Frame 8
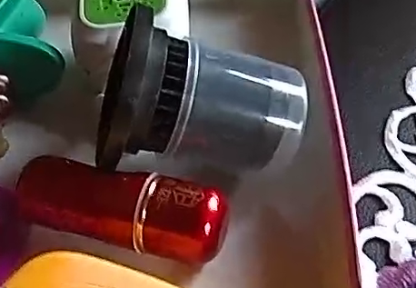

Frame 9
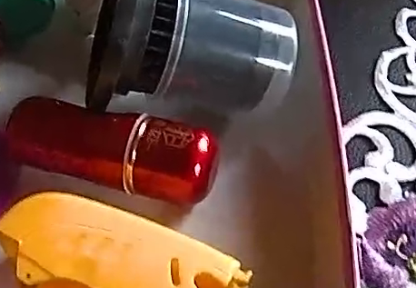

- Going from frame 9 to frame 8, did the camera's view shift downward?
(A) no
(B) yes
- A
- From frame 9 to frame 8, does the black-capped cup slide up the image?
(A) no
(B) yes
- A
